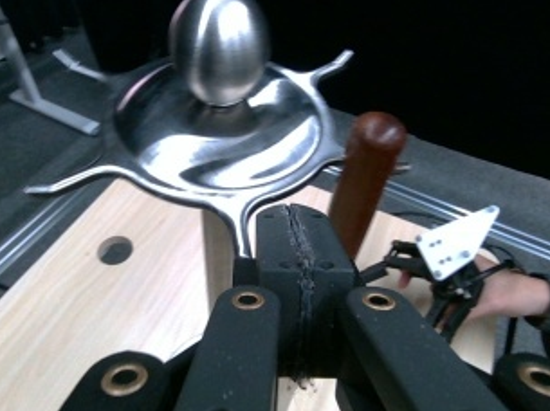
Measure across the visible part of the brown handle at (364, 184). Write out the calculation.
Actual size ≈ 1.5 cm
Opposite edges: (342, 175), (382, 191)
Size in pixels = sqrt((382 - 342)^2 + (191 - 175)^2) = 43 px
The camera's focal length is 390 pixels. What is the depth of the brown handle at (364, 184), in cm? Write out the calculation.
Distance from the camera = focal length * actual size / size in pixels = 390 * 1.5 / 43 = 13.6 cm
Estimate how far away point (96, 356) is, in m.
0.469
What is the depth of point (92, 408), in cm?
5.1
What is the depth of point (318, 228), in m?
0.099
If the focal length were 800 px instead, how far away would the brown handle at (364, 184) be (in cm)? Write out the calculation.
Distance from the camera = focal length * actual size / size in pixels = 800 * 1.5 / 43 = 27.9 cm
